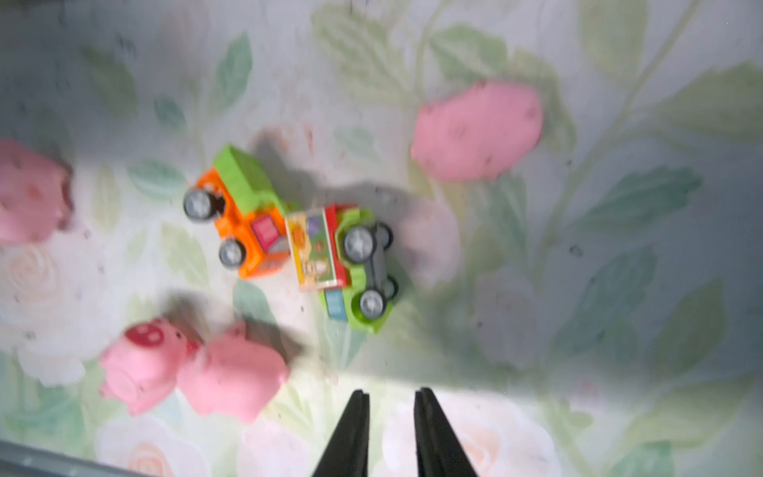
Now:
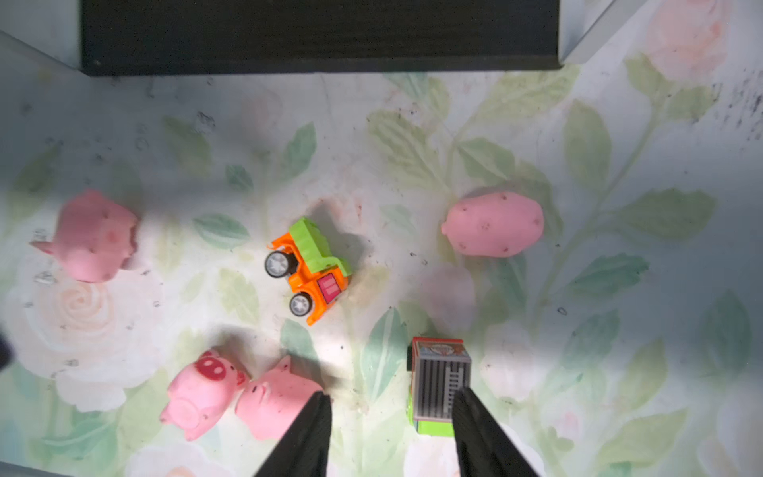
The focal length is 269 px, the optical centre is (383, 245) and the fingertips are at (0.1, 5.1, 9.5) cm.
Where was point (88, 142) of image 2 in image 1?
[10, 90]
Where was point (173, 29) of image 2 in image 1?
out of view
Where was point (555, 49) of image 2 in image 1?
out of view
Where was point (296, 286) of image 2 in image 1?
[225, 231]
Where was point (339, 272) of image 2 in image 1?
[276, 212]
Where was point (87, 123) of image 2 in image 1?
[3, 65]
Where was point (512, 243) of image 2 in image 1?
[496, 151]
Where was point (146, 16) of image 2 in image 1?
out of view
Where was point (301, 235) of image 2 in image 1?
[227, 168]
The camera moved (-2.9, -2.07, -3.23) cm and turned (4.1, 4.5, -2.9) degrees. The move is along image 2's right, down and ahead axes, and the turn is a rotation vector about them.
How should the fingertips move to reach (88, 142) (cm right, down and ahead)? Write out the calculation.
Match in image 1: (10, 90)
Lens distortion: small
Corrected for the turn = (10, 90) rotated by (-4.1, -4.5, 2.9) degrees = (-31, 78)
Shift in x = -31 - 88 = -119 px
Pixels from centre = -31 - 383 = -414 px
Depth = (focal length × move right - pixels from centre × move ahead) / shift = (269 × (-2.9) - (-414) × (-3.23)) / (-119) = (-780.1 - 1337.22) / (-119) = -2117.32 / (-119) = 17.8 cm
Right of the camera ≈ -19.6 cm
Down from the camera ≈ -6.4 cm
Offset = (right, down, depth) - fingertips = (-19.6, -6.4, 17.8) - (0.1, 5.1, 9.5) = (-19.7, -11.5, 8.3) cm
If I closed now, would that point be between the fingertips? no
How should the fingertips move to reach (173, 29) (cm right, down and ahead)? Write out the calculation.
Match in image 1: out of view, so can't triangulate
Estimated depth ≈ 15.8 cm
Right of the camera ≈ -12.5 cm
Down from the camera ≈ -11.9 cm
Offset = (right, down, depth) - fingertips = (-12.5, -11.9, 15.8) - (0.1, 5.1, 9.5) = (-12.6, -17.0, 6.3) cm
If I closed now, would that point be between the fingertips? no
